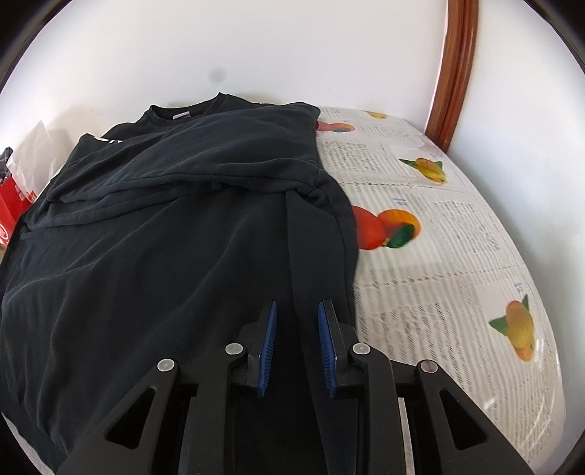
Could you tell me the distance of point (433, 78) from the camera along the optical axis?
14.01 inches

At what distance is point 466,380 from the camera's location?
4.30 inches

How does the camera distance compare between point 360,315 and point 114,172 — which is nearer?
point 360,315

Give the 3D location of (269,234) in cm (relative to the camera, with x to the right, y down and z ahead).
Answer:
(-2.0, -1.1, 16.2)

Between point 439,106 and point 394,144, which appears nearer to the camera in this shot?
point 394,144

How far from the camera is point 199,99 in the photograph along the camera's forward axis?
0.393 metres

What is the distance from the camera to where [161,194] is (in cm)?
19.5

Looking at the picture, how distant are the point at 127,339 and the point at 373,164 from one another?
318mm

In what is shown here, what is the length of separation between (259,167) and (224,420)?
19.1cm

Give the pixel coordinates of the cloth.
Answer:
(323, 255)

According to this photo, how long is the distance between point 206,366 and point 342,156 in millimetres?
282

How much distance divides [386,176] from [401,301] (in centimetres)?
16.7

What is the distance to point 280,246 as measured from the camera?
0.157m

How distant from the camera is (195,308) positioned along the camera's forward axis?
0.401 feet

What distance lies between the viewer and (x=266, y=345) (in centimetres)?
8.2

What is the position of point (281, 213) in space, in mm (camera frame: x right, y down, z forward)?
(-13, -30, 181)

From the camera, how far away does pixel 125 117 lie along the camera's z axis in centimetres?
37.3

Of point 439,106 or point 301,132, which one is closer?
point 301,132
